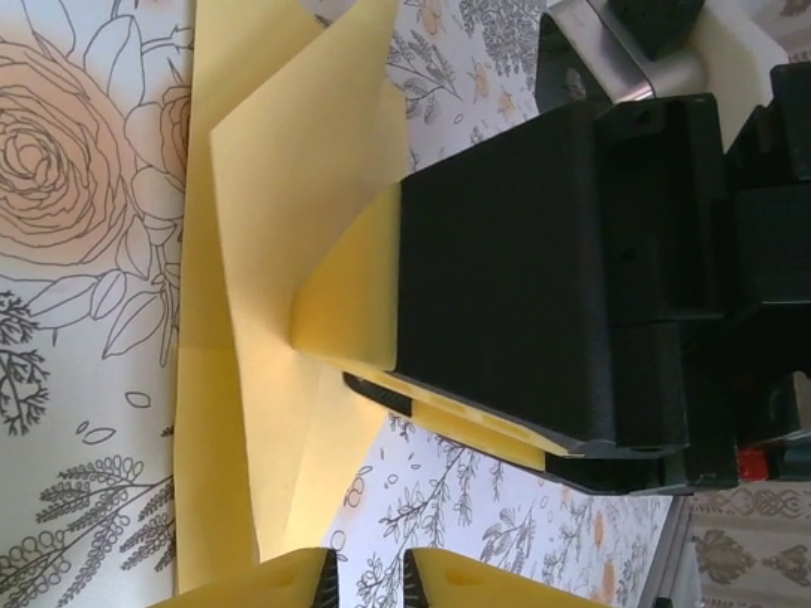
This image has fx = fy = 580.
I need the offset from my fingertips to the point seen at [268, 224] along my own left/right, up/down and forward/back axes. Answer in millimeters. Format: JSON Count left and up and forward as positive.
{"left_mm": 24, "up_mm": 41, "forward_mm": 67}
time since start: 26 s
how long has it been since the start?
it's been 26 seconds since the start.
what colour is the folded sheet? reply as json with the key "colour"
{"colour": "yellow"}
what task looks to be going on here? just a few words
folding a sheet of paper
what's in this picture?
a black and yellow robot gripper is pinching a folded sheet of yellow paper over a surface with a floral print, with two more yellow fingertips at the bottom edge.
